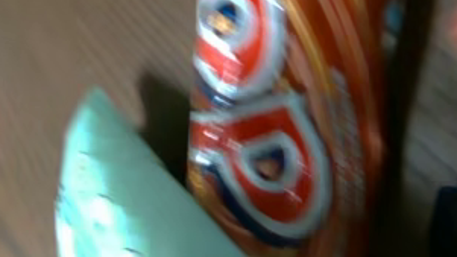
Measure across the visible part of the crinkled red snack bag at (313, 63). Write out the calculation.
Real size ≈ 3.8 cm
Opposite edges: (194, 60), (381, 65)
Size in the image = √((381 - 194)² + (65 - 60)²) = 187 px
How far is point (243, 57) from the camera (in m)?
0.10
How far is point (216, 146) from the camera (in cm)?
10.7
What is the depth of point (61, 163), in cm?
20.2
